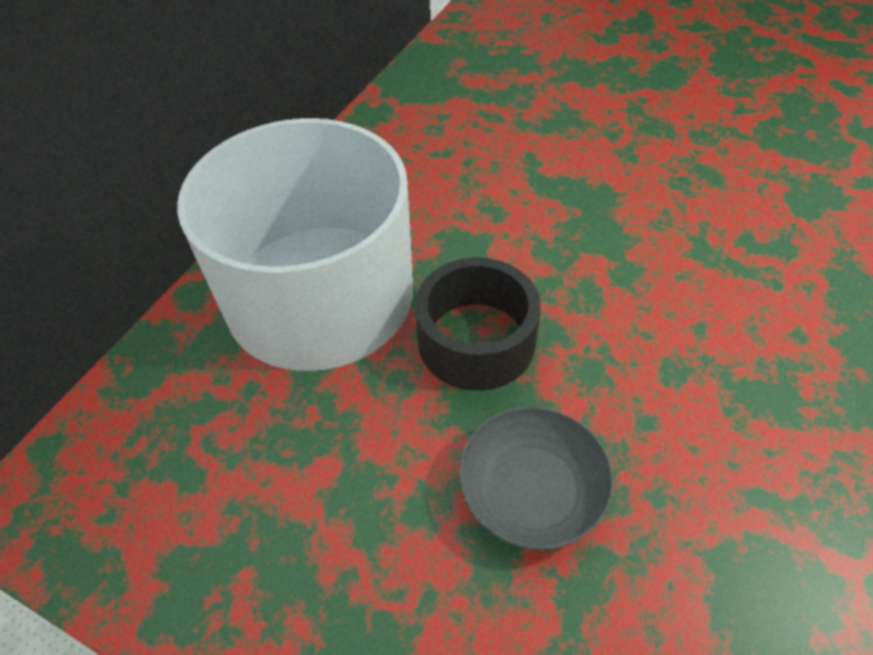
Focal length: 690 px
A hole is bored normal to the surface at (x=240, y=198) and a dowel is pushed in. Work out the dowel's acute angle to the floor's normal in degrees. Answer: 89
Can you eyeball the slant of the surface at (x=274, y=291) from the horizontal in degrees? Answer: 89
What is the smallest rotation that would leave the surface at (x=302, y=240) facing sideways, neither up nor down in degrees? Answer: 90
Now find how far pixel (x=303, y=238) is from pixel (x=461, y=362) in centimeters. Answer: 21.6
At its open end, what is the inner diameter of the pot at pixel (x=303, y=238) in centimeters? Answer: 15.5
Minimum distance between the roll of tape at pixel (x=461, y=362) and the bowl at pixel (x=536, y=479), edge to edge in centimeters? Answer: 3.5
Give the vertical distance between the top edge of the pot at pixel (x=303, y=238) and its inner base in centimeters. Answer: 11.3
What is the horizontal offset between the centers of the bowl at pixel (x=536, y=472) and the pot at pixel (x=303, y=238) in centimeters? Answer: 24.7
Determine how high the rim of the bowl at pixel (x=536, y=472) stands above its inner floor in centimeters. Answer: 2.2
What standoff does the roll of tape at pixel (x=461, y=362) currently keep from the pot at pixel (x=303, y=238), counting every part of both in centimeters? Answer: 1.5
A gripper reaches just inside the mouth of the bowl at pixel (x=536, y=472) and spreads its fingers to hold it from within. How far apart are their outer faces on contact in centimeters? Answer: 9.8
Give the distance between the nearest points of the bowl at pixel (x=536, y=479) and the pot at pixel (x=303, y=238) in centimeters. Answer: 11.6
